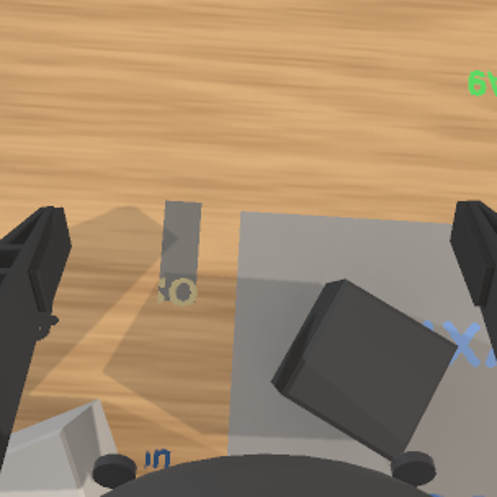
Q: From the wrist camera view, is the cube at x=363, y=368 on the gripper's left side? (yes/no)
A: No.
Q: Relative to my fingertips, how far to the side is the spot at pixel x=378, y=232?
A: Right by 3.6 centimeters.
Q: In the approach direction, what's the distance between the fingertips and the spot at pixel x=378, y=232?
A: Approximately 3.6 centimeters.
